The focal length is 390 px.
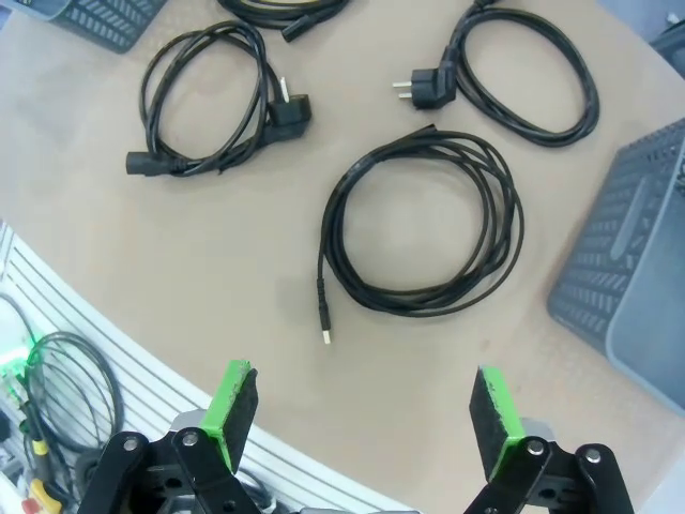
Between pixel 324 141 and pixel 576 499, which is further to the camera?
pixel 324 141

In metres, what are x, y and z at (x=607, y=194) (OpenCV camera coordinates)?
(0.242, -0.065, 0.303)

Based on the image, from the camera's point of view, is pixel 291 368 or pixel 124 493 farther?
pixel 291 368

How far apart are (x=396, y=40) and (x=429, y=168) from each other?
0.427 feet

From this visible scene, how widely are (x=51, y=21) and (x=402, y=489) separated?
562 mm

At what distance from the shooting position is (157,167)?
0.318 meters

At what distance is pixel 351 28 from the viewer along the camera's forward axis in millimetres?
327

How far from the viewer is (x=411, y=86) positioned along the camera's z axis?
11.73 inches

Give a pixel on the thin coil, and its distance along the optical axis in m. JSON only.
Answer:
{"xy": [508, 229], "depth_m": 0.321}

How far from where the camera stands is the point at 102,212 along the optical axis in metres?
0.357

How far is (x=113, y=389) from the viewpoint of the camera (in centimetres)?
51.2

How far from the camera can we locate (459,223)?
1.094 feet

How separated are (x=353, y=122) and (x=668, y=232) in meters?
0.350

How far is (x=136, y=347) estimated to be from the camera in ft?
1.685

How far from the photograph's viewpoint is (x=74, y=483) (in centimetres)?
51.6

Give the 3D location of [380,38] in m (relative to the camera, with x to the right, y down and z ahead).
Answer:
(0.031, -0.214, 0.325)

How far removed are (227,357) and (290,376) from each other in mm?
64

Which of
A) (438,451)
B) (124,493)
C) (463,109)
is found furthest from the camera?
(438,451)
